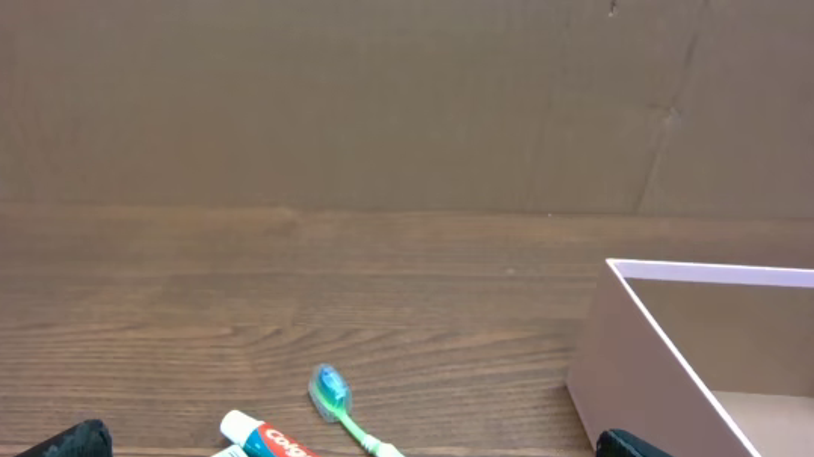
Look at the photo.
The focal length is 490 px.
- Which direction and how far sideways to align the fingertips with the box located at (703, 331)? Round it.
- Right by 0.23 meters.
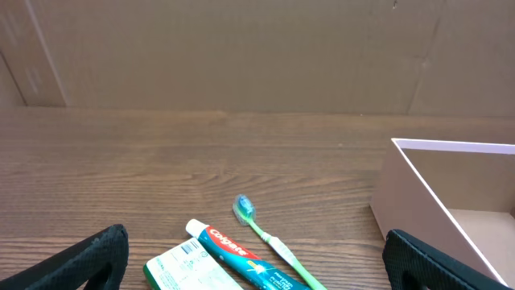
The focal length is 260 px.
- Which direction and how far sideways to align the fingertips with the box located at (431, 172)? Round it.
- Right by 0.22 meters.
